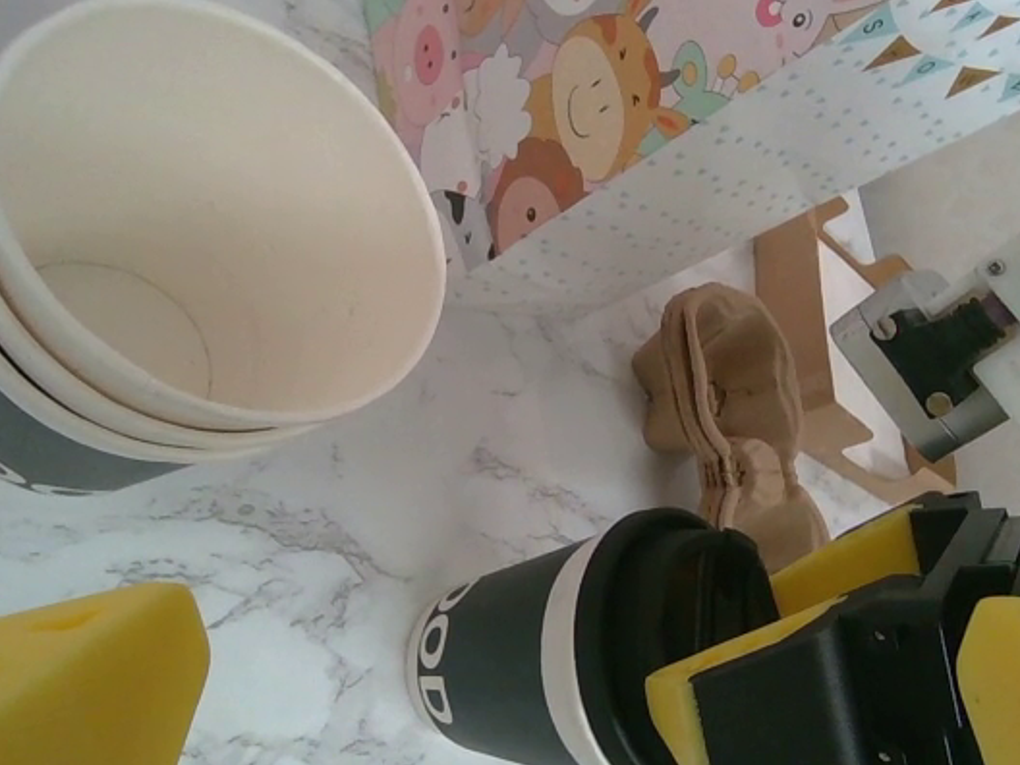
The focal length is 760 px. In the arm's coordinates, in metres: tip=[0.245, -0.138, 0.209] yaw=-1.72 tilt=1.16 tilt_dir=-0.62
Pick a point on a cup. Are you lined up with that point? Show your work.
Cup: at (541, 680)
Going straight down, the gripper lands at: (109, 690)
Error right in the picture ≈ 0.090 m
Error up in the picture ≈ 0.005 m
Picture right, in the arm's axes = (cos(yaw), sin(yaw)) = (cos(-1.72), sin(-1.72)) = (-0.149, -0.989)
Picture up, in the arm's axes = (-sin(yaw), cos(yaw)) = (0.989, -0.149)
Move = error right * picture right + error up * picture up = 0.090 * (-0.149, -0.989) + 0.005 * (0.989, -0.149) = (-0.008, -0.090) m
New position = tip + move = (0.245, -0.138) + (-0.008, -0.090) = (0.237, -0.228) m
Distance to move = sqrt((-0.008)^2 + (-0.090)^2) = 0.090 m
Lined up (within 0.02 m)? 0.090 >= 0.02, so no
